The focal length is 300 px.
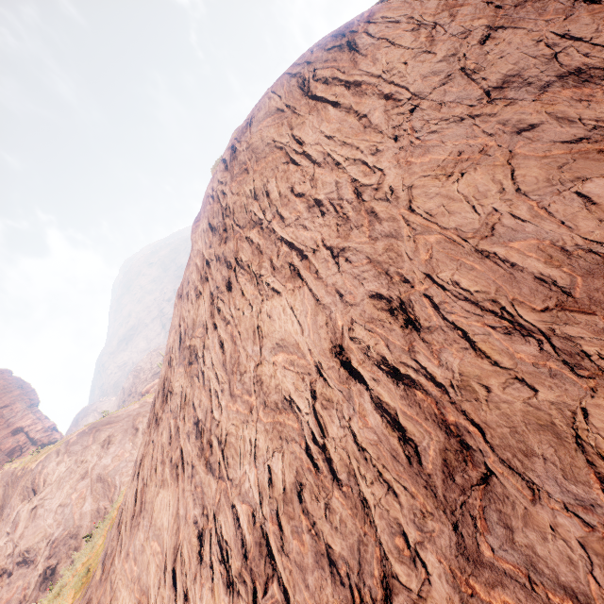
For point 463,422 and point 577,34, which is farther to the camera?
point 577,34

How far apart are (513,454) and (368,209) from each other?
289cm

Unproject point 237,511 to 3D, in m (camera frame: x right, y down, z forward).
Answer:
(-0.84, 2.72, 3.93)

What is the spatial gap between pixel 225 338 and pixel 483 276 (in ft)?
13.9

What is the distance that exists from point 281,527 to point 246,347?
2420mm

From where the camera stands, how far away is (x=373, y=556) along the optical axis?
2.56 metres

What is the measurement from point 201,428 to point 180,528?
1.47 metres

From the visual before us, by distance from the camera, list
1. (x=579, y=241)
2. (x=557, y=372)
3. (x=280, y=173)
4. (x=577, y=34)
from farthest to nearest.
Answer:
(x=280, y=173) → (x=577, y=34) → (x=579, y=241) → (x=557, y=372)

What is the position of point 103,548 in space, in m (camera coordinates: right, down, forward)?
(-5.39, 6.69, 8.19)

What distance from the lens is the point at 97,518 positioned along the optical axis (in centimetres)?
1941

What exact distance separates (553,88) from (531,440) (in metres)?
3.43

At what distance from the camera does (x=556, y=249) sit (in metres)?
2.51

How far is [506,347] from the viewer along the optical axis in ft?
8.13

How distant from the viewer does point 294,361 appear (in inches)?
156

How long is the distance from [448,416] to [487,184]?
230 centimetres

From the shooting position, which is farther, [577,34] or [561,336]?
[577,34]

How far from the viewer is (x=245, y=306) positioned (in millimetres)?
5199

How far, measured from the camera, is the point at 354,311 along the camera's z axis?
353 centimetres

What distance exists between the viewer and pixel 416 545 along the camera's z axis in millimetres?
2383

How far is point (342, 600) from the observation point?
2604mm

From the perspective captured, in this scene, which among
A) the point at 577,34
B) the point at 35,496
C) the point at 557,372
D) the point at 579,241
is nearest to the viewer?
the point at 557,372

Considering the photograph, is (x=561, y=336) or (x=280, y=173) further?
(x=280, y=173)

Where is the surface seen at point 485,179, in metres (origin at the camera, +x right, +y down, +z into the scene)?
(1.87, -1.25, 3.08)
